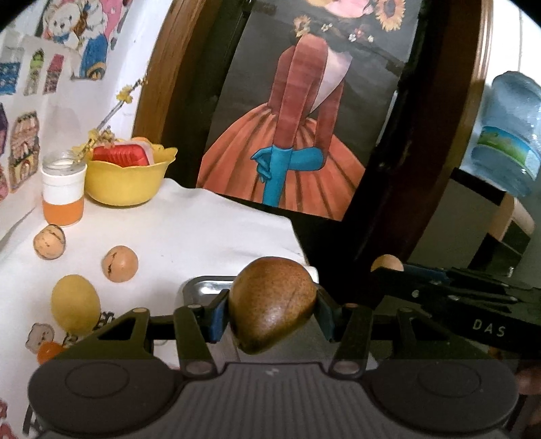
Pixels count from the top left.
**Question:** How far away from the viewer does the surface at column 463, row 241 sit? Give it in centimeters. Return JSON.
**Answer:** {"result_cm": 57.4}

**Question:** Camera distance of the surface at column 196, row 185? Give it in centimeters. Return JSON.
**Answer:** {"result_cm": 82.2}

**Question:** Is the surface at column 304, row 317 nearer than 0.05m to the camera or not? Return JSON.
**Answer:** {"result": false}

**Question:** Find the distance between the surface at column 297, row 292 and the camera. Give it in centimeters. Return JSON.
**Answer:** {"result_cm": 12.4}

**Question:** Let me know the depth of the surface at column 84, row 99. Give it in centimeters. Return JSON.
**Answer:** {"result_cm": 31.8}

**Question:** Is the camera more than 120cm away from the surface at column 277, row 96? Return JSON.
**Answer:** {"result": false}

